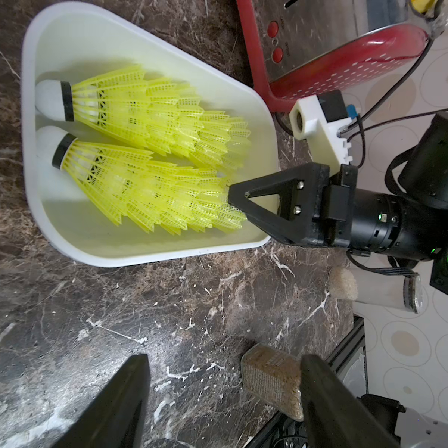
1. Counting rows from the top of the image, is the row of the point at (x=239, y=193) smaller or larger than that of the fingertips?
smaller
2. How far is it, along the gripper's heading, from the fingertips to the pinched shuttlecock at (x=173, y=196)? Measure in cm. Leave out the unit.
14.6
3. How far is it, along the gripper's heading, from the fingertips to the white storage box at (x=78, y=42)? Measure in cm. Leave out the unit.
15.0
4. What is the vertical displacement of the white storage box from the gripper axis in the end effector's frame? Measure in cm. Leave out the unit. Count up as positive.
+11.5
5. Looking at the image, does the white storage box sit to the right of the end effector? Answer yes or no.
no
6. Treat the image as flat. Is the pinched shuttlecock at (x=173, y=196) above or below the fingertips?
above
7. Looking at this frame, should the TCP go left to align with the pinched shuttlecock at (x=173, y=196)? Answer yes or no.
yes
